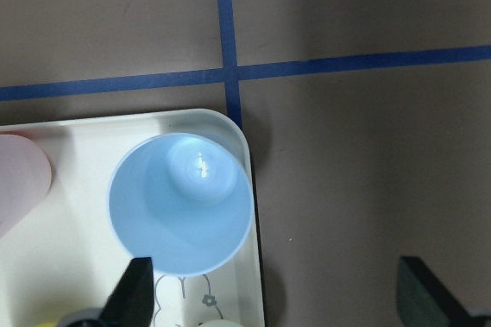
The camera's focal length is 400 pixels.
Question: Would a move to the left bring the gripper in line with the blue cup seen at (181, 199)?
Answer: yes

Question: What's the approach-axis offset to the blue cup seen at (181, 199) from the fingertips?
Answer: 0.123 meters in the pointing direction.

